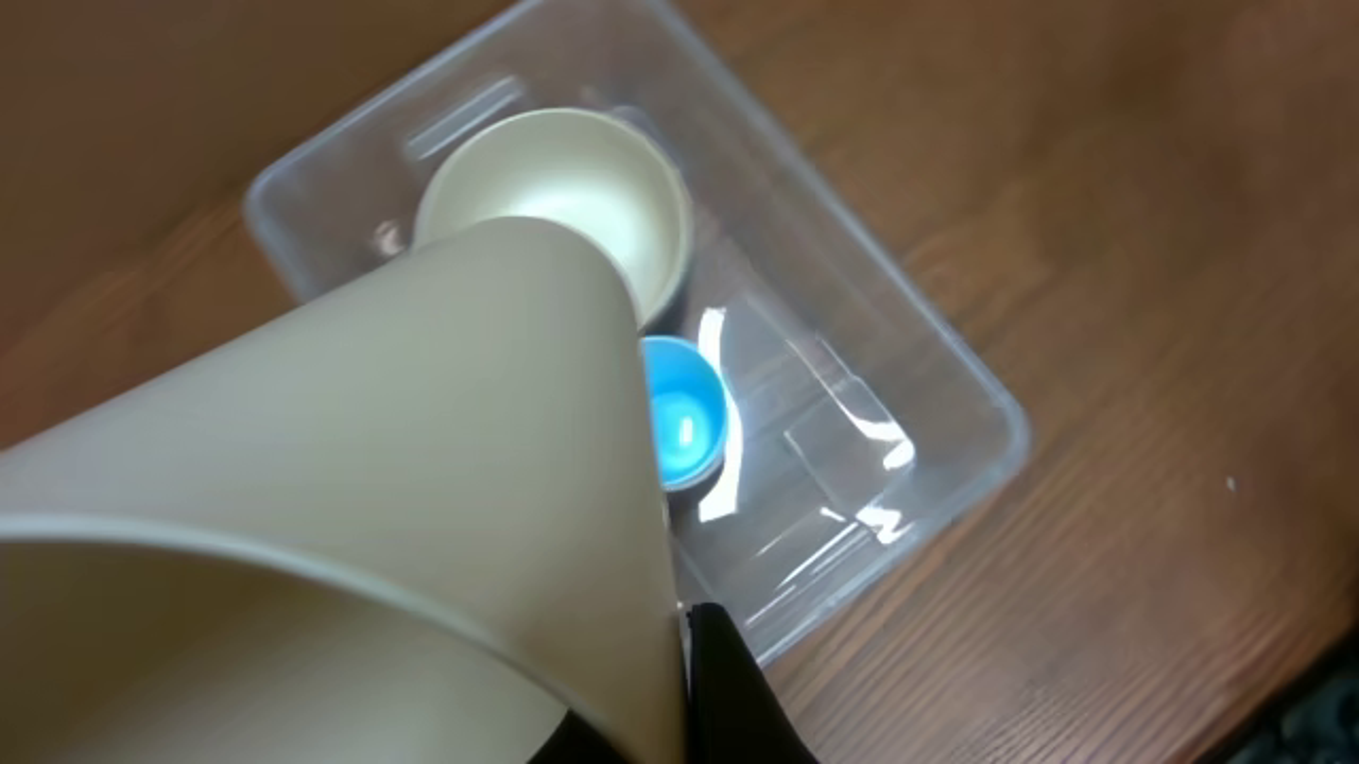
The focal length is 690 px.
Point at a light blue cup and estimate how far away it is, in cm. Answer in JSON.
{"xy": [686, 389], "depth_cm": 35.1}
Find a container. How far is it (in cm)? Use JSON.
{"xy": [875, 427], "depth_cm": 48.6}
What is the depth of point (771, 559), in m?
0.47
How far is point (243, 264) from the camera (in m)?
0.54
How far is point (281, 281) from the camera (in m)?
0.54
